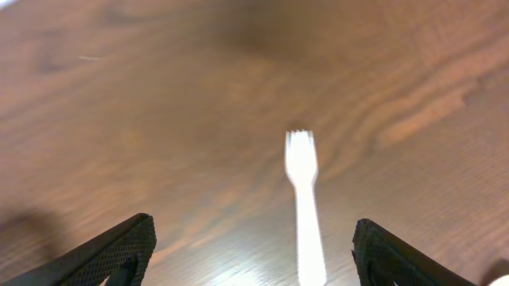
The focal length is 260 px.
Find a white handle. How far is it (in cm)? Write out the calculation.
Location: (310, 253)
Endpoints: (297, 236), (319, 235)
Size in pixels = sqrt((319 - 297)**2 + (236 - 235)**2) = 22 px
Physical size ~ 2.2 cm
Distance from the camera = focal length * physical size / size in pixels = 260 * 2.2 / 22 = 26.0 cm
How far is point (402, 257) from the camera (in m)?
0.066
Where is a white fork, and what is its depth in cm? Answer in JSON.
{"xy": [301, 163], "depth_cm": 26.0}
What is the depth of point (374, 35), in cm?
25.7
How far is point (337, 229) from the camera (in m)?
0.257
